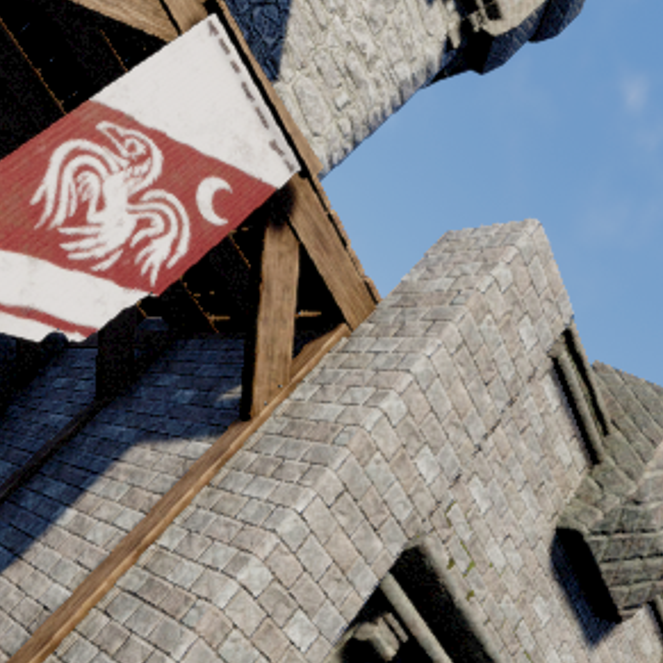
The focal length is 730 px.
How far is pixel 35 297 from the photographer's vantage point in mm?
4220

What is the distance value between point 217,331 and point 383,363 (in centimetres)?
346

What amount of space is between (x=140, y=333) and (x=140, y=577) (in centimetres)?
461

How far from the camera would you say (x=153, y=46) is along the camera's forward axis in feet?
17.0

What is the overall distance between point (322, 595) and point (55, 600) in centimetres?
193

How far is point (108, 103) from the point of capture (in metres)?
4.59

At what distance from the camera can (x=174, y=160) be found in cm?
485

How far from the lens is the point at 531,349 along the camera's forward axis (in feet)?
19.7

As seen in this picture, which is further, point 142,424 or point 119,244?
point 142,424

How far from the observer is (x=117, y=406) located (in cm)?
731

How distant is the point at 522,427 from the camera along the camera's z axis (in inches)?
234

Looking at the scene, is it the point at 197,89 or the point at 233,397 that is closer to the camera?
the point at 197,89

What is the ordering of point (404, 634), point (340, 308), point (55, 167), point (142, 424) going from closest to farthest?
point (55, 167) < point (404, 634) < point (340, 308) < point (142, 424)

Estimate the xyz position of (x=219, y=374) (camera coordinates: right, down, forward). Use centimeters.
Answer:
(-102, 44, 667)

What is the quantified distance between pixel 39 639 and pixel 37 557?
1182 millimetres

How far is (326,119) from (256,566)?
10.4 m

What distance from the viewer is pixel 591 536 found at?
6.12 meters

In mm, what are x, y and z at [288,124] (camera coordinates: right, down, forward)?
(-300, -1372, 5358)

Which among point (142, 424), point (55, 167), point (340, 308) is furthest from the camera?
point (142, 424)

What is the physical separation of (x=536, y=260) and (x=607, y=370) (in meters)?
2.33

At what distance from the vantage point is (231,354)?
6932mm

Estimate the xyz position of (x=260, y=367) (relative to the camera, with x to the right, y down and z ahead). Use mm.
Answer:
(-533, 309, 5525)

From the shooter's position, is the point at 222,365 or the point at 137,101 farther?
the point at 222,365
